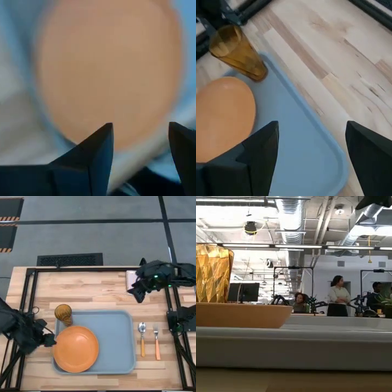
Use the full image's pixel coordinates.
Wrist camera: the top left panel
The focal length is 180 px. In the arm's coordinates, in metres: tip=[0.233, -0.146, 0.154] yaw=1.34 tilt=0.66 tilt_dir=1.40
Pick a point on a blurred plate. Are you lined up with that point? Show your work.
Blurred plate: pixel (106, 76)
Going straight down, the gripper lands at: (58, 85)
Error right in the image ~ 0.074 m
Error up in the image ~ 0.003 m
Image right, in the arm's axes = (cos(yaw), sin(yaw)) = (cos(1.34), sin(1.34)) = (0.229, 0.973)
Image up, in the arm's axes = (-sin(yaw), cos(yaw)) = (-0.973, 0.229)
Move = error right * image right + error up * image up = 0.074 * (0.229, 0.973) + 0.003 * (-0.973, 0.229) = (0.014, 0.073) m
New position = tip + move = (0.233, -0.146) + (0.014, 0.073) = (0.247, -0.073) m
Distance to move = sqrt(0.014**2 + 0.073**2) = 0.074 m
Lined up (within 0.02 m)? 0.074 >= 0.02, so no
